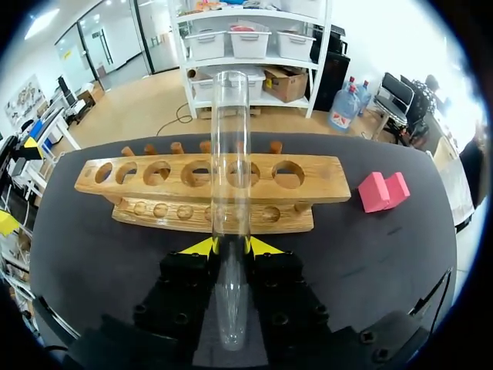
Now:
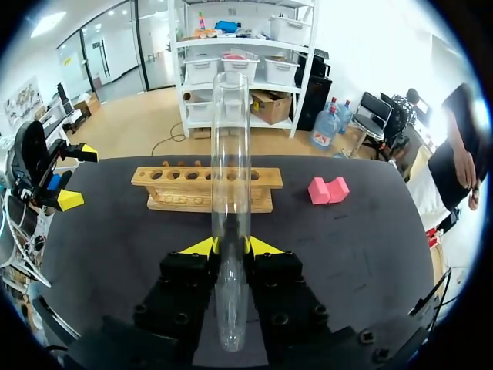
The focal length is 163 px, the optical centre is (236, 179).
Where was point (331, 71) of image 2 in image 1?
[348, 48]
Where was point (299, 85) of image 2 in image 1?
[315, 61]
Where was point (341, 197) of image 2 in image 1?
[398, 201]
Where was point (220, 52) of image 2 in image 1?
[227, 24]
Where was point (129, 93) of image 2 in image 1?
[134, 78]
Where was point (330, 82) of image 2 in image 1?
[348, 59]
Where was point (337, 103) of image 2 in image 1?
[355, 83]
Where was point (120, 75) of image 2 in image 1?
[125, 62]
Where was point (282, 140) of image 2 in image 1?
[298, 120]
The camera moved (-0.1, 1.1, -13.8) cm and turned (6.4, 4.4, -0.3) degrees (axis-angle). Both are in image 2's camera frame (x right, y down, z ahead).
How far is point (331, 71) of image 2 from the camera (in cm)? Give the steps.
Match in image 1: (348, 48)
Lens distortion: too large to triangulate
Estimated depth: about 138.7 cm
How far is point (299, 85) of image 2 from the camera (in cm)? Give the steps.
Match in image 1: (315, 61)
Lens distortion: too large to triangulate
Estimated depth: about 130.3 cm
